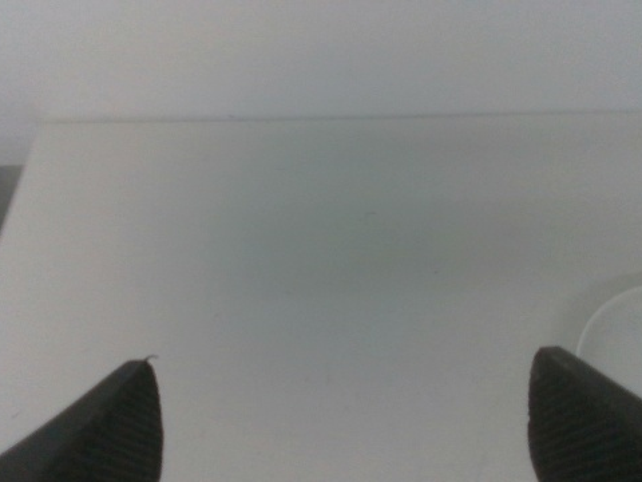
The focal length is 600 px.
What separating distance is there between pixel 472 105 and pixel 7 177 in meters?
0.447

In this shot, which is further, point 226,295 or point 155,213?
point 155,213

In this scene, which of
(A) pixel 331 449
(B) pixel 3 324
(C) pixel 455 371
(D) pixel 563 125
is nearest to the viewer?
(A) pixel 331 449

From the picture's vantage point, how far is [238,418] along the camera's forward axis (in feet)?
1.251

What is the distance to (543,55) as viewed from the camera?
0.513 meters

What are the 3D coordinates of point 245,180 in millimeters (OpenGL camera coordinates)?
(-64, 52, -513)

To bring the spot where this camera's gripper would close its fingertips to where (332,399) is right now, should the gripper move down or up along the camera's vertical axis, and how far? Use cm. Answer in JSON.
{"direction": "down", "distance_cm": 7.2}

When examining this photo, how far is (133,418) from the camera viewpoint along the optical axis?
102 millimetres

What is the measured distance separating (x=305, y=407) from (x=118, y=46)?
327 mm

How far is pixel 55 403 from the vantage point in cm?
39.2

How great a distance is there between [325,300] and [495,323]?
0.120 metres

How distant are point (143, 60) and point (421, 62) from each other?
234mm

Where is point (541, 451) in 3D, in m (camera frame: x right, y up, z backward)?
(0.041, -0.040, -0.113)

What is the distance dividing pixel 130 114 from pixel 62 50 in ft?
0.255

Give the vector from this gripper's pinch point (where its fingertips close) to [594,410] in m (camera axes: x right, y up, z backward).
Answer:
(0.035, 0.003, 0.027)

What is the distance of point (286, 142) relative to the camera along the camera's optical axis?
21.32 inches

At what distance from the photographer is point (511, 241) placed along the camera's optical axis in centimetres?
46.5

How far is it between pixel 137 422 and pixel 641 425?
7.9 cm

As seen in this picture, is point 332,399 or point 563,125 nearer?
point 332,399

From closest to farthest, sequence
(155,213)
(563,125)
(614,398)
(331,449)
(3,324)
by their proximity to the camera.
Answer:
(614,398), (331,449), (3,324), (155,213), (563,125)

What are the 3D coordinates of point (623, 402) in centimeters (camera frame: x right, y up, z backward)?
(4.6, -2.4, -9.1)

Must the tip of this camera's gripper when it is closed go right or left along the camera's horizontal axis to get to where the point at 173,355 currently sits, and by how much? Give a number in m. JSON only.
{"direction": "left", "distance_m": 0.106}

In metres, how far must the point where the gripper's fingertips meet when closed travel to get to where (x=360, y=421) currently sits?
0.273

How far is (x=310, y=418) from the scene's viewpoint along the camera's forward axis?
0.380 metres

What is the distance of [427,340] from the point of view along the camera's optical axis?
0.412m

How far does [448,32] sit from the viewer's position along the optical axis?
1.619 ft

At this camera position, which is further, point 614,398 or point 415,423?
point 415,423
